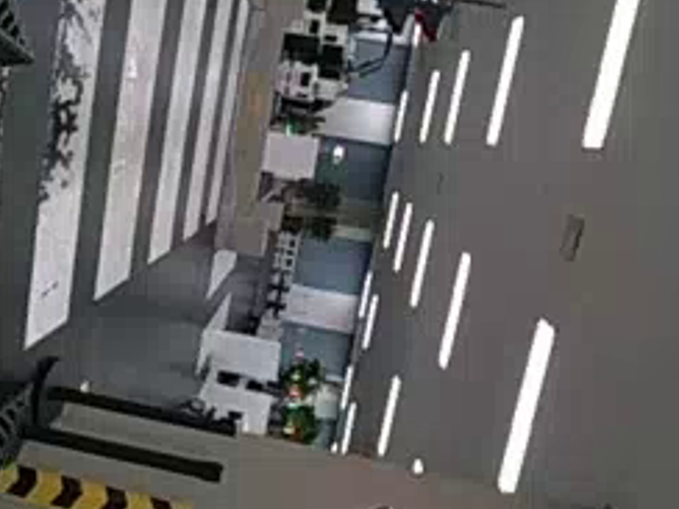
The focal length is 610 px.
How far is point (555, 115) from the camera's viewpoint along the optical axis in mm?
4774

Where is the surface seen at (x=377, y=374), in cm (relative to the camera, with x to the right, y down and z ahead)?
(60.2, 206.4, 1079.3)

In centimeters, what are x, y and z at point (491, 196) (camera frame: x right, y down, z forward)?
(144.0, -57.7, 611.4)

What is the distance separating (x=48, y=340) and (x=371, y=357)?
30.738 ft

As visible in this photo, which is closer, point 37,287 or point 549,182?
point 37,287

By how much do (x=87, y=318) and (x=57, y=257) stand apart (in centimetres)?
63.4

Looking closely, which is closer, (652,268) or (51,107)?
(51,107)

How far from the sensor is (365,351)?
41.052ft

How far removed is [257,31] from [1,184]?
16.406 ft

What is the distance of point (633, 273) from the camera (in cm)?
329.0

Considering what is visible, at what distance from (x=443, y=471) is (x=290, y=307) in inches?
363.48

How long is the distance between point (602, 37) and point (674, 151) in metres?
1.420

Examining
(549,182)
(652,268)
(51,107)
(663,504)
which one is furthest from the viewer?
(549,182)

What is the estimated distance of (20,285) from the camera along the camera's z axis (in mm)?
2190

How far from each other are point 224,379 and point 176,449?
5.008m

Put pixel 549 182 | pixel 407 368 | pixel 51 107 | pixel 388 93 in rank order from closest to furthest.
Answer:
pixel 51 107, pixel 549 182, pixel 407 368, pixel 388 93

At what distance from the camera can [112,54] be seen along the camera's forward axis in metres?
2.667

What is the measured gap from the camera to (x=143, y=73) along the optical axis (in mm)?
3130

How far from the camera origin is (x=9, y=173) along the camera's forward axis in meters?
1.951

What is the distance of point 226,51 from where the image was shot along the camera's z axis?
5193 mm

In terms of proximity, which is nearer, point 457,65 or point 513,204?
point 513,204

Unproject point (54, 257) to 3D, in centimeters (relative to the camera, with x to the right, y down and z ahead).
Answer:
(-122.4, 1.5, 245.0)

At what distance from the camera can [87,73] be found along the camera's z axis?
243.1 cm
